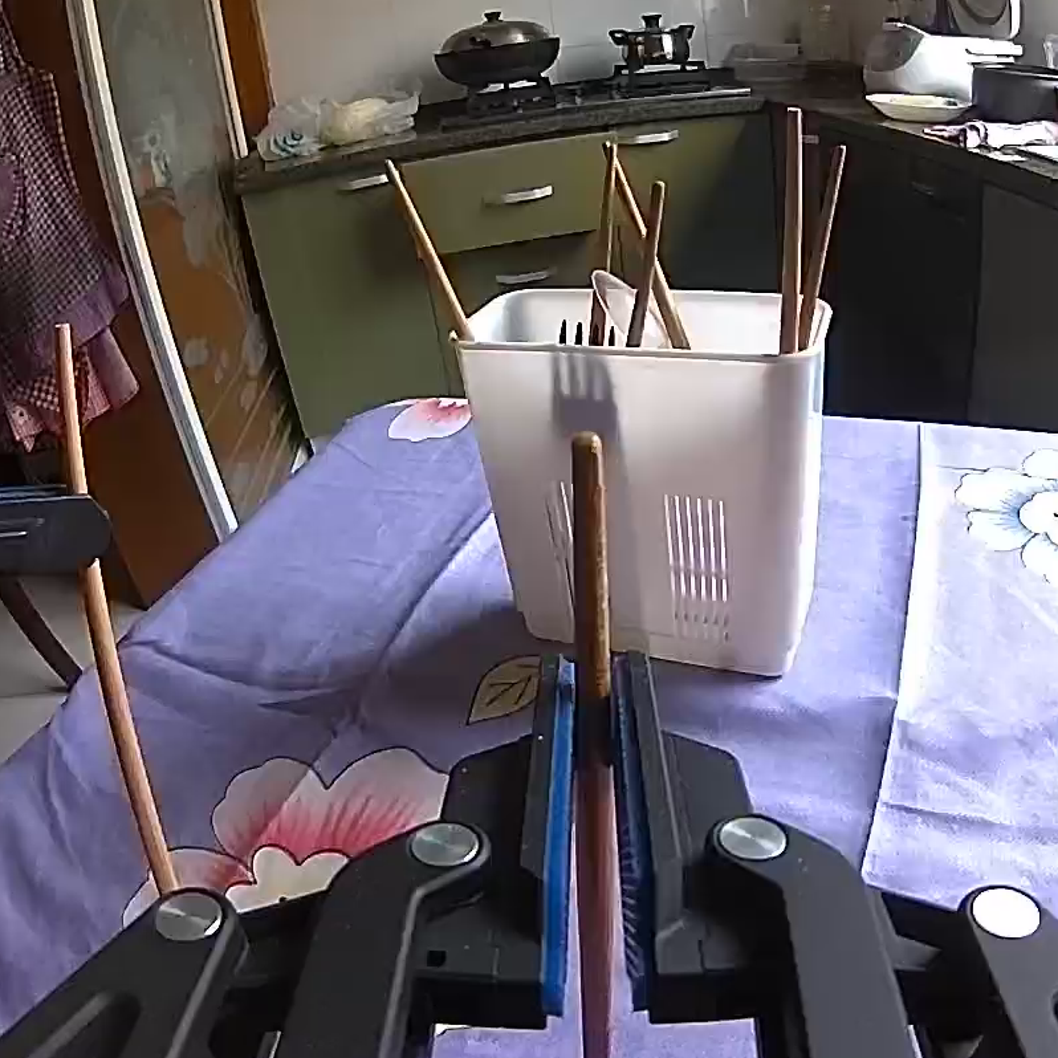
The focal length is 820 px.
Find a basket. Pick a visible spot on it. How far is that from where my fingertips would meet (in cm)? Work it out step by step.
Where the fingertips would meet: at (586, 714), depth ≈ 12.9 cm
Basket: at (715, 431), depth ≈ 29.4 cm
Forward = object depth - fingertip depth = 29.4 - 12.9 = 16.5 cm
Right of the fingertips ≈ 4.8 cm
Down from the fingertips ≈ -5.7 cm
Total distance = √(forward² + right² + down²) = √(16.5² + 4.8² + (-5.7)²) = 18.1 cm
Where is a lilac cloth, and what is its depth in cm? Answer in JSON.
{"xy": [1017, 688], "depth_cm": 32.2}
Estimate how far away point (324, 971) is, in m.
0.06
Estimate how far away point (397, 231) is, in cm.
180.6
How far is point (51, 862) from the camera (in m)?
0.29
